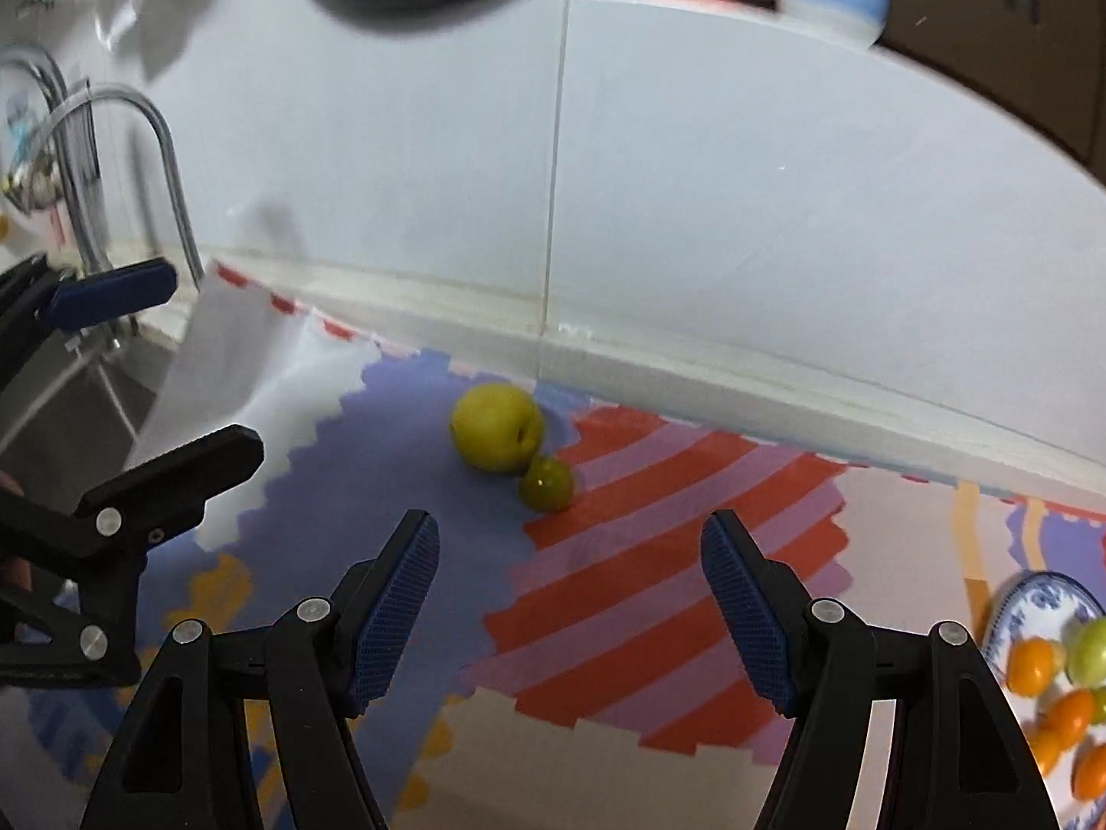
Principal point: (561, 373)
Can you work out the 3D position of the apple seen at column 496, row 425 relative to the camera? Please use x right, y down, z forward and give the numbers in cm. (-3.6, 1.9, 23.5)
